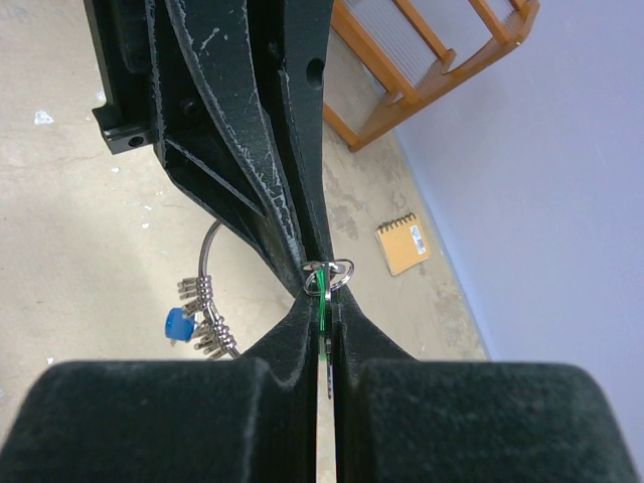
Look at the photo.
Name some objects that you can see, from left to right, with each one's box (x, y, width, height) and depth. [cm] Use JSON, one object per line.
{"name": "wooden rack", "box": [324, 0, 215, 151], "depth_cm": 57.5}
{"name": "yellow spiral notebook", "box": [375, 213, 55, 63], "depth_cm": 67.4}

